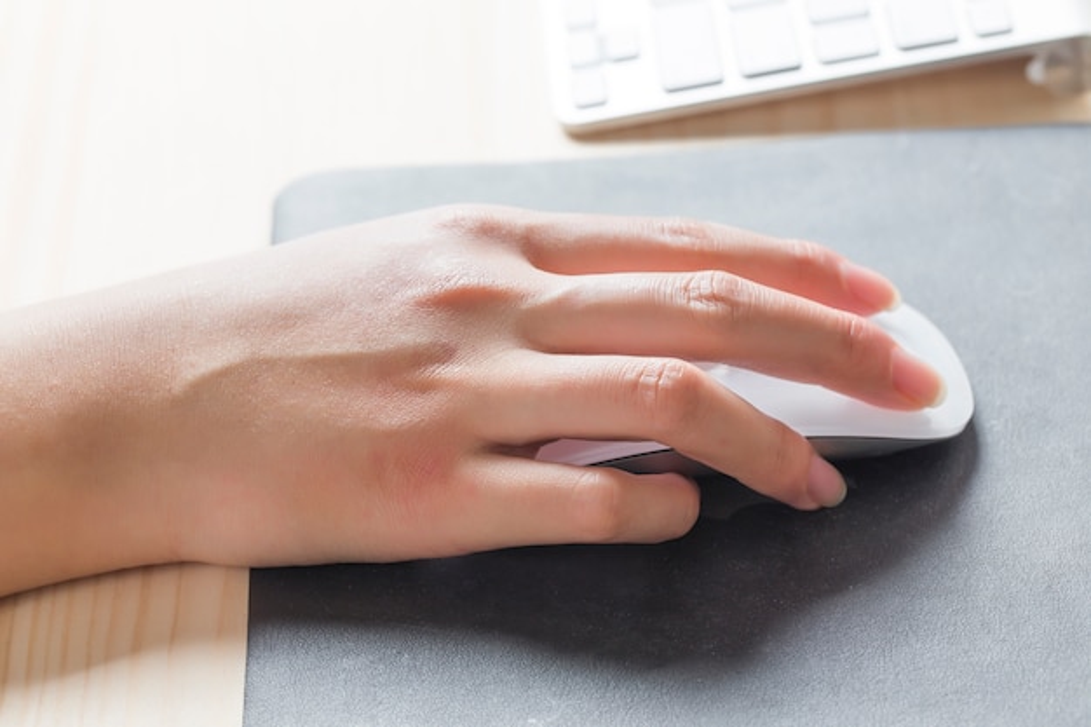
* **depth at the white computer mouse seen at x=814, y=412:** 41 centimetres
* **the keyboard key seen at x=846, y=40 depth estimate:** 48 centimetres
